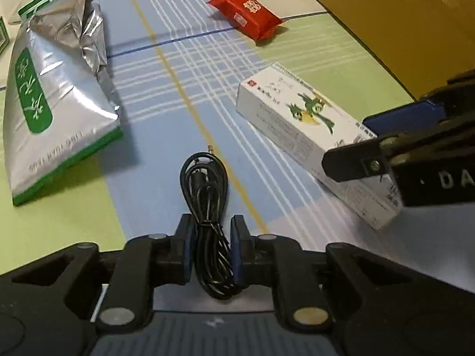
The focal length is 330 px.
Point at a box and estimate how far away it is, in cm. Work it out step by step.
Location: (276, 101)
Edge pixels: (303, 167), (348, 114)
Size in pixels = sqrt((348 - 303)^2 + (167 - 114)^2) = 70 px
True size: about 4.4 cm
Distance from the camera = focal length * true size / size in pixels = 330 * 4.4 / 70 = 20.7 cm
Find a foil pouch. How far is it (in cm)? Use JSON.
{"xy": [62, 107], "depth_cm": 17.6}
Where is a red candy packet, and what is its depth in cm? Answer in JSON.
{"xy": [237, 5], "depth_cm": 27.4}
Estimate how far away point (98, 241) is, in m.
0.164
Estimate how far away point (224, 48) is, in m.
0.270
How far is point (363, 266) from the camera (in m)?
0.085
